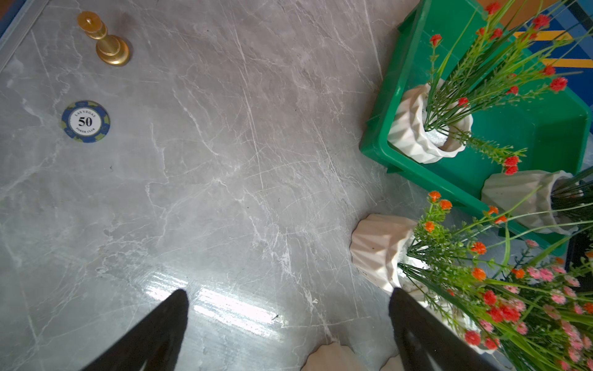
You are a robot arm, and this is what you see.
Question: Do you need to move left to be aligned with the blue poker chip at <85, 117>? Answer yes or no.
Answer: yes

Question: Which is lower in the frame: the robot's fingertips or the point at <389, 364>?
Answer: the point at <389, 364>

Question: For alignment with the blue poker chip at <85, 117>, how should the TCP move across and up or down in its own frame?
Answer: left: 210 millimetres, up: 47 millimetres

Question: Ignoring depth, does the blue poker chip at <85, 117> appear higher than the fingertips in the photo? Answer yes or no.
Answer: yes

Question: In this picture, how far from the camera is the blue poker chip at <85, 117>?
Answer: 213 millimetres

